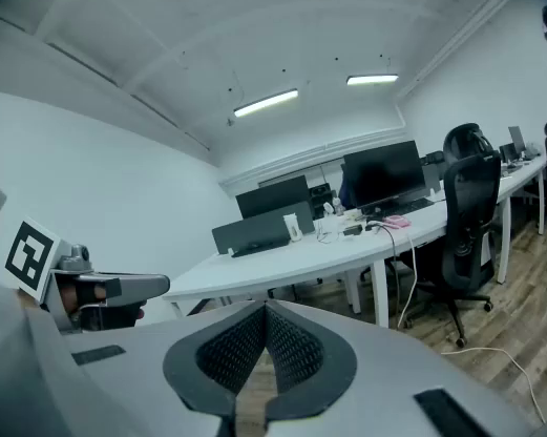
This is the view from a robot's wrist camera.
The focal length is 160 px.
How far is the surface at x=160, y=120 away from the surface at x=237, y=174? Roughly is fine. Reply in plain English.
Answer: A straight line from the surface at x=160, y=120 to the surface at x=237, y=174 would be 1.9 m long.
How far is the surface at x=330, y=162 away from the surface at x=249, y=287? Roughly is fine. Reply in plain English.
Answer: A straight line from the surface at x=330, y=162 to the surface at x=249, y=287 would be 3.9 m long.
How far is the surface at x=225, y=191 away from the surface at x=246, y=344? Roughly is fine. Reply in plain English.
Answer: A straight line from the surface at x=225, y=191 to the surface at x=246, y=344 would be 3.9 m long.
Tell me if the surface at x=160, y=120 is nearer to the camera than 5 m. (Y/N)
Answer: Y.
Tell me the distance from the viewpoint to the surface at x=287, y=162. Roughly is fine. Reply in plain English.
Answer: The distance between the lens and the surface at x=287, y=162 is 3.5 m.
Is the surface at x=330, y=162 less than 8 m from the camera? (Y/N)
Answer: Y.
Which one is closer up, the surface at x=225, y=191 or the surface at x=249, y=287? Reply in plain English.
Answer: Looking at the surface at x=225, y=191 and the surface at x=249, y=287, what sits nearer the lens is the surface at x=249, y=287.
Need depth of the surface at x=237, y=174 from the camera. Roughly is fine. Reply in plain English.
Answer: The depth of the surface at x=237, y=174 is 3.6 m.
